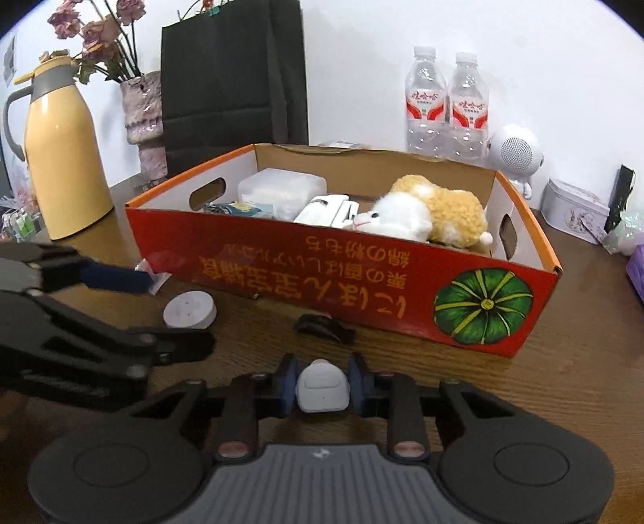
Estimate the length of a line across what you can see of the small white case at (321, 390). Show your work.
True size ~ 2.4 cm
Opposite edges: (320, 358), (323, 412)
Size in pixels = sqrt((323 - 320)**2 + (412 - 358)**2) = 54 px
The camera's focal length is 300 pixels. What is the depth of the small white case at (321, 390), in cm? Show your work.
Distance = focal length * true size / size in pixels = 300 * 2.4 / 54 = 13.3 cm
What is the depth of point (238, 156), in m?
0.349
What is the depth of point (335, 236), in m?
0.160
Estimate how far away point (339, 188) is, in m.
0.374
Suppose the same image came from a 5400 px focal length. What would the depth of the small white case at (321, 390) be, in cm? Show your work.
Distance = focal length * true size / size in pixels = 5400 * 2.4 / 54 = 240.0 cm
